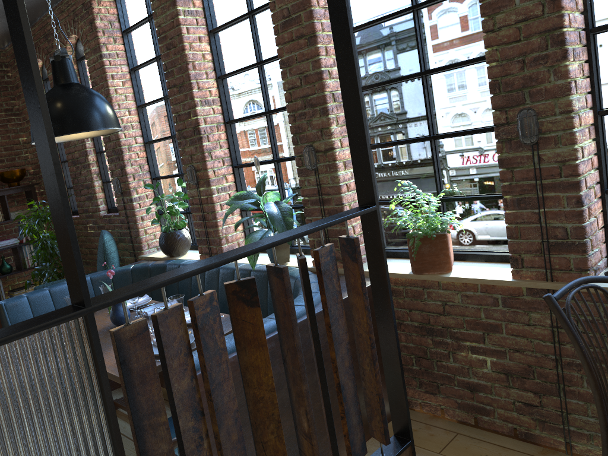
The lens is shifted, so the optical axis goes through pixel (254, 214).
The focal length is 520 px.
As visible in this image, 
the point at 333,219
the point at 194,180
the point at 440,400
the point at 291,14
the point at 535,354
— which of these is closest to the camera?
the point at 333,219

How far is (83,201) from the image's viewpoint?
5.60m

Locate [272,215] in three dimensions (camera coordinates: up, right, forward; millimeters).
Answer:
(-4, 113, 3203)

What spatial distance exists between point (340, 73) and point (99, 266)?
4.00 meters

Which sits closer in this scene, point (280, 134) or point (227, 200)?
point (280, 134)

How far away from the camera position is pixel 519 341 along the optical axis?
2423 mm

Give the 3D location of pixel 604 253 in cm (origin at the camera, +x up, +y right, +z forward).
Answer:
(-17, 153, 228)

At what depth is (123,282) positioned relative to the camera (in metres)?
4.35

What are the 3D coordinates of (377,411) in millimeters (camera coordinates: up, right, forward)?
(-459, 290, 1222)

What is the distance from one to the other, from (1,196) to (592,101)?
5819 mm

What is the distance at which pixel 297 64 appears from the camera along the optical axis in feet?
10.0

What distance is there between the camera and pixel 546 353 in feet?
7.69

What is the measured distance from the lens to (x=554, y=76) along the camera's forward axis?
209 centimetres

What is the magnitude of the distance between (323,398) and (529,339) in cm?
173

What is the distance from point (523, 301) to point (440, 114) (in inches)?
40.7

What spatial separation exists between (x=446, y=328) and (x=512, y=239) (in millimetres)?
616

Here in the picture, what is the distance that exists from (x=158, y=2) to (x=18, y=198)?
141 inches

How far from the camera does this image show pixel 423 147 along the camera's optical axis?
2.89 metres

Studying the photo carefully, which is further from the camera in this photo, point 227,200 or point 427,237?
point 227,200

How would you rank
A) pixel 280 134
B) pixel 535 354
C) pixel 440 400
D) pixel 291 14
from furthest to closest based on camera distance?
pixel 280 134 → pixel 291 14 → pixel 440 400 → pixel 535 354

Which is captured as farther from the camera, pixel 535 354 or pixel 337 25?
pixel 535 354

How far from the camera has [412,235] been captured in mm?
2664

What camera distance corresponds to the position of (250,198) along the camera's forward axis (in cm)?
358
